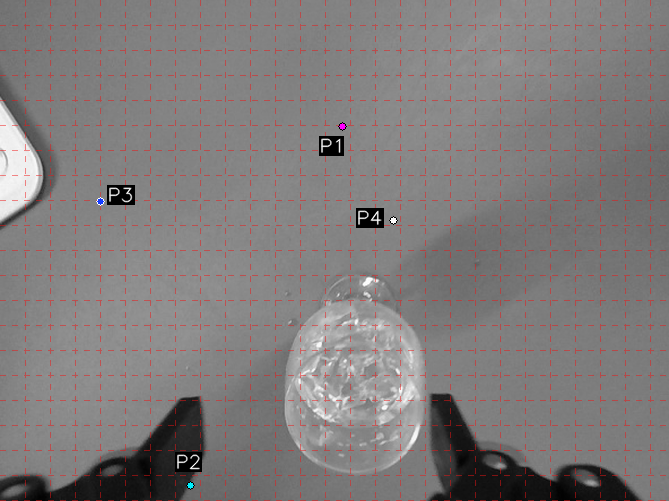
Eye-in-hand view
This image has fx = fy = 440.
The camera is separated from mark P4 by 0.38 meters.
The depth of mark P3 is 0.40 meters.
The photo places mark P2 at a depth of 0.43 meters.
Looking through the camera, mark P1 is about 0.38 meters away.
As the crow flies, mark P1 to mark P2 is 0.37 meters.
